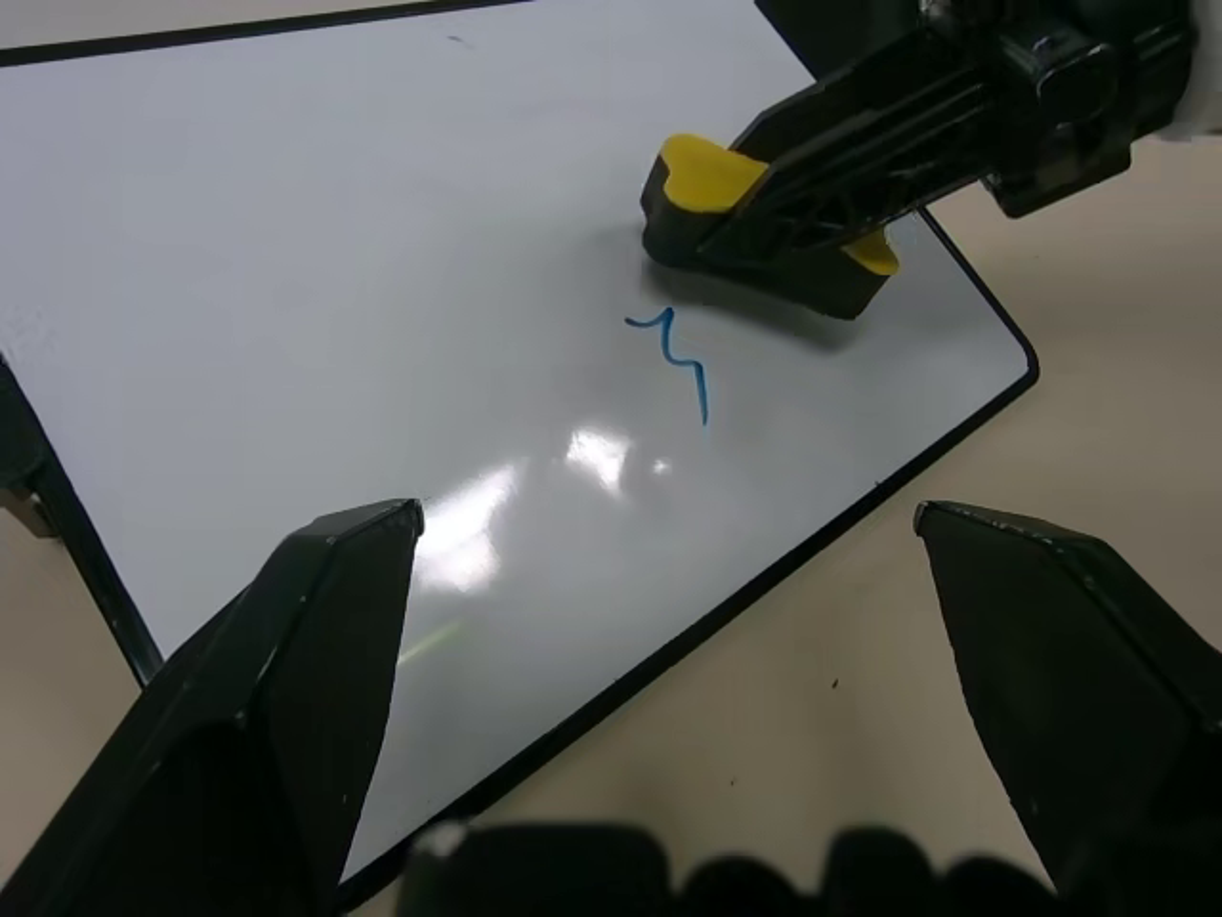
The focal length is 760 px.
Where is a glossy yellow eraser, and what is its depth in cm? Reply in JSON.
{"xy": [711, 180], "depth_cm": 19.0}
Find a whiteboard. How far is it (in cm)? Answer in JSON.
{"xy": [344, 289], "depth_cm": 18.0}
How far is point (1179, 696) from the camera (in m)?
0.06
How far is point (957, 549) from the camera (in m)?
0.10
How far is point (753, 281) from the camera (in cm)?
20.0
